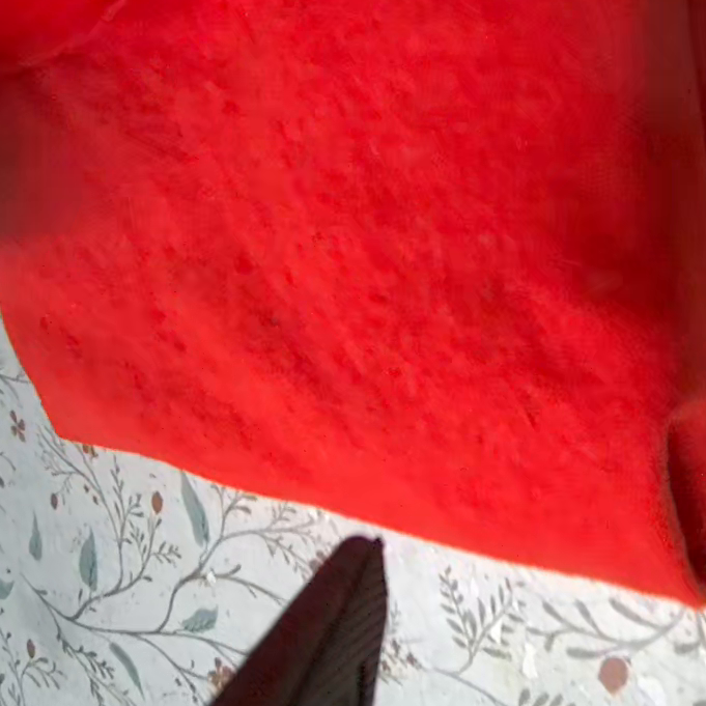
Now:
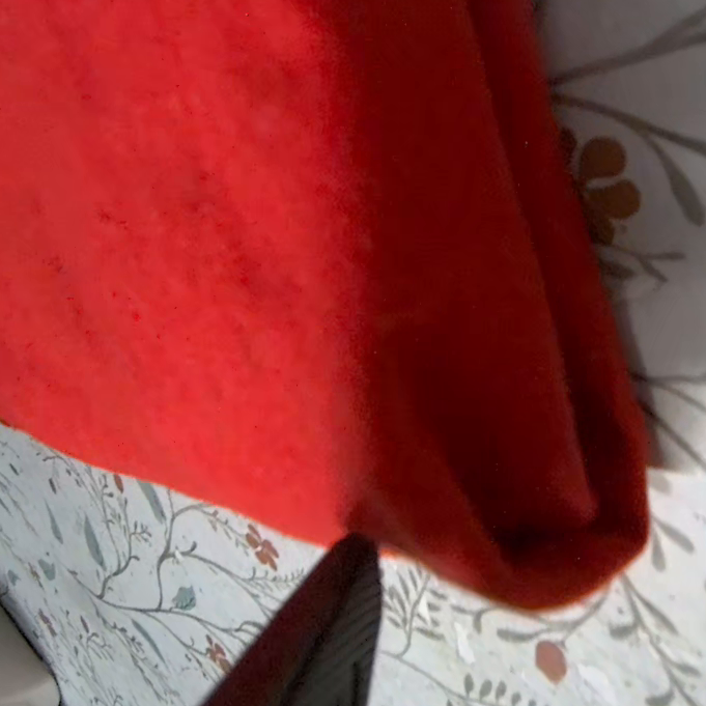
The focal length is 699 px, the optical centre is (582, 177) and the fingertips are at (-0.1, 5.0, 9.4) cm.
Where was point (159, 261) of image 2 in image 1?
[440, 340]
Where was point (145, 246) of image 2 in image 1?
[424, 327]
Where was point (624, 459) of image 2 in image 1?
out of view
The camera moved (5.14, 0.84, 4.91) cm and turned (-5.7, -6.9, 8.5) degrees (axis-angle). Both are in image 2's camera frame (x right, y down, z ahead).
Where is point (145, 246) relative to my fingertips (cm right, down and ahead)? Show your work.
Same point in image 1: (424, 327)
Lens distortion: small
Without the rotation = (424, 327) rotated by (5.7, 6.9, -8.5) degrees = (530, 268)
Disparity in x = 530 - 145 = 385 px
Pixels from centre = 530 - 582 = -52 px
Depth = (focal length * move right - pixels from centre * move ahead) / disparity = (699 * 5.14 - (-52) * 4.91) / 385 = (3592.86 - (-255.32)) / 385 = 3848.18 / 385 = 10.0 cm
Right of the camera = (x - centre x) * depth / focal length = (145 - 582) * 10.0 / 699 = -6.3 cm
Down from the camera = (y - centre y) * depth / focal length = (246 - 177) * 10.0 / 699 = 1.0 cm
From the fingertips = (right, down, depth) - fingertips = (-6.3, 1.0, 10.0) - (-0.1, 5.0, 9.4) = (-6.2, -4.0, 0.6) cm
Between the fingers? no
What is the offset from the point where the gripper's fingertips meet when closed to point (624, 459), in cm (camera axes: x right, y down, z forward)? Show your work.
Same point in image 1: out of view, so can't triangulate
Depth ~ 9.6 cm
Right of the camera ~ 0.6 cm
Down from the camera ~ 3.6 cm
From the fingertips = (right, down, depth) - fingertips = (0.6, 3.6, 9.6) - (-0.1, 5.0, 9.4) = (0.7, -1.4, 0.2) cm
Between the fingers? maybe
